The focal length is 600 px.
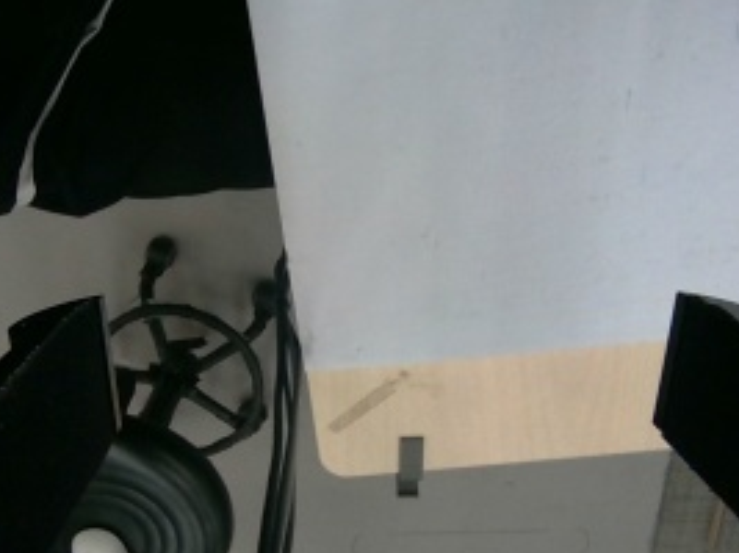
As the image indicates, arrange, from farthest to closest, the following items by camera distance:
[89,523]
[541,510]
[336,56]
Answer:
1. [541,510]
2. [89,523]
3. [336,56]

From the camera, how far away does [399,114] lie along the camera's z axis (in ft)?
1.362

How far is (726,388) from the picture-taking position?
3.64 inches

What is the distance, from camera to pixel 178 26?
51.5cm

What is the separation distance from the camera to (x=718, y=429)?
0.311 ft

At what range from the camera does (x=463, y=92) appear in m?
0.413

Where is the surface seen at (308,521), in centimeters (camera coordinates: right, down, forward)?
(-16.9, 67.3, 163.5)

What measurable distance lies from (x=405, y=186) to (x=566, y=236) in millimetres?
126

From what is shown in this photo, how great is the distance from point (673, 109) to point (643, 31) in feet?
0.189

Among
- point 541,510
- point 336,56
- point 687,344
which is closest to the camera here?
point 687,344

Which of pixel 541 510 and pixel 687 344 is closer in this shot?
pixel 687 344

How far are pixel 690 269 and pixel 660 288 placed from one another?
1.00 inches

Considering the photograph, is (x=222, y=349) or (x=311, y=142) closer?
(x=311, y=142)

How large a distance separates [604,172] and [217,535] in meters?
0.695

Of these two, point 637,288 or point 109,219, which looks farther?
point 109,219

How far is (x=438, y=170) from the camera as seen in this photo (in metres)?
0.432

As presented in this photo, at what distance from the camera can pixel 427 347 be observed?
486mm

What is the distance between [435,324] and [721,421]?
384 millimetres

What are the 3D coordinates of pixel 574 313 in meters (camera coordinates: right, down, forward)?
(0.158, 0.029, 0.481)

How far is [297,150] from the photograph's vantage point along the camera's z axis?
0.419m

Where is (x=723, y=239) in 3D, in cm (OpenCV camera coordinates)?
(26.0, -2.7, 46.5)

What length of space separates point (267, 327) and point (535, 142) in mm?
957

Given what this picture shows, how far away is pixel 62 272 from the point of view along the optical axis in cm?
127.4
